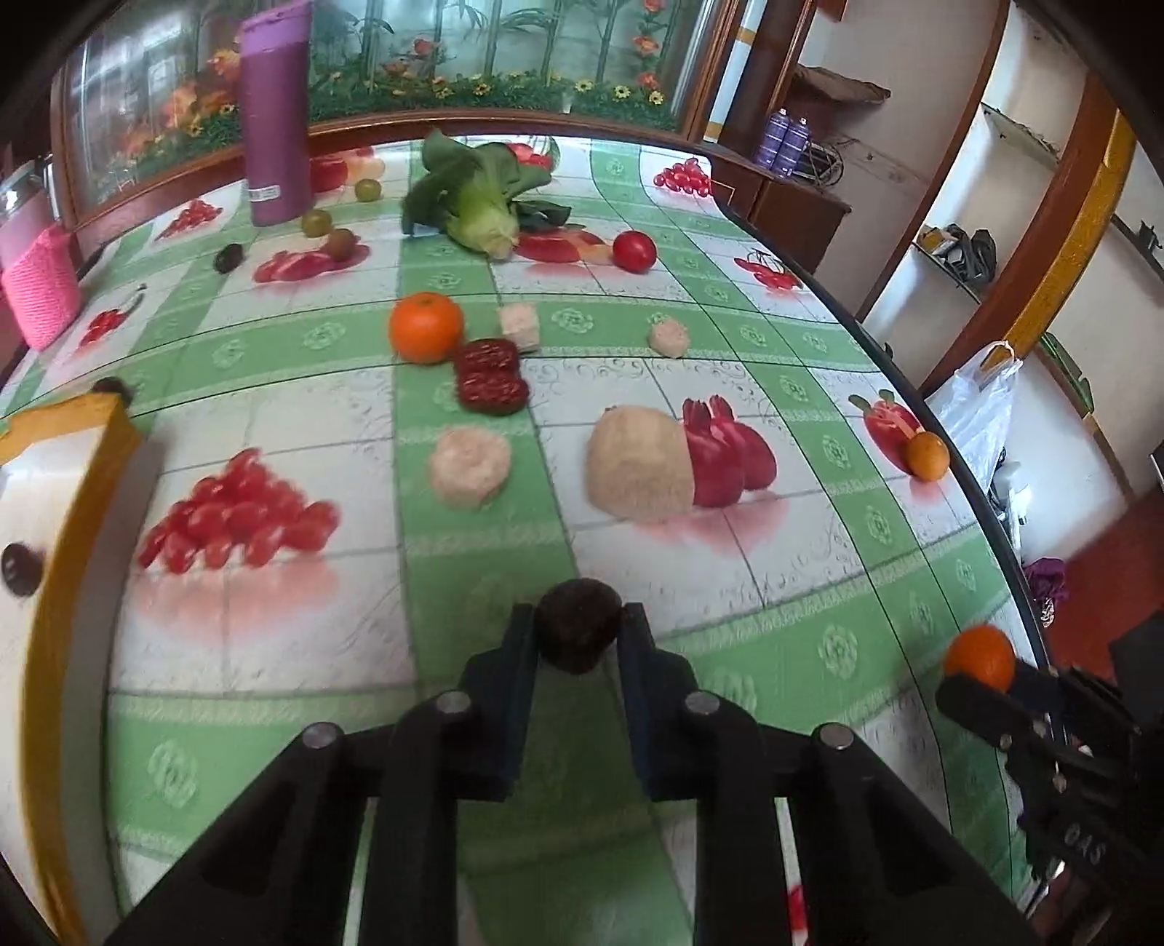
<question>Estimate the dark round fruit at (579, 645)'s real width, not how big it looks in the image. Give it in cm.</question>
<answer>Approximately 2.3 cm</answer>
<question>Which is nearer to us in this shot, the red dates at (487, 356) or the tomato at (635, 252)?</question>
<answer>The red dates</answer>
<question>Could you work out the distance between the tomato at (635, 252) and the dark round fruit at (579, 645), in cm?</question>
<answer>Approximately 26.4 cm</answer>
